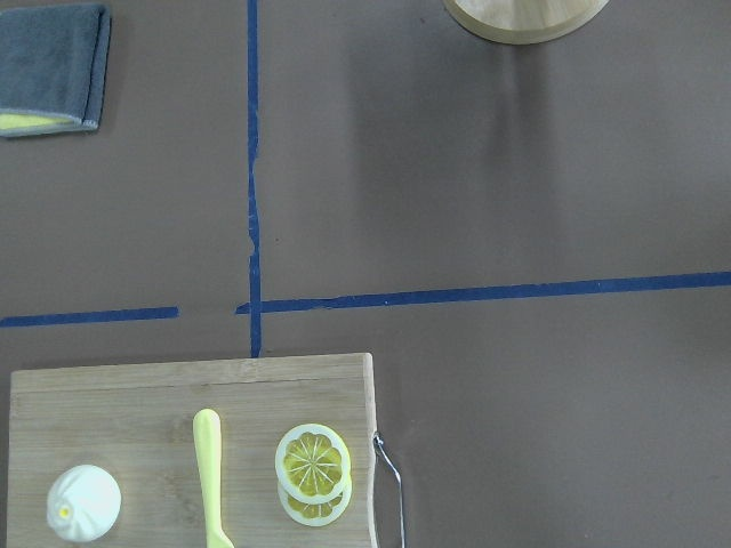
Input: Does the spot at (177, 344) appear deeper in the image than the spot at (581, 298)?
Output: yes
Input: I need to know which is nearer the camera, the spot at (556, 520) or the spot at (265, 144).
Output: the spot at (556, 520)
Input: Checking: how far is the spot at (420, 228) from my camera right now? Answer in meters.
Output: about 0.429 m
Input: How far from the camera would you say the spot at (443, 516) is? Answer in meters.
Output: about 0.399 m
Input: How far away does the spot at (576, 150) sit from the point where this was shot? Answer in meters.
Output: about 0.411 m
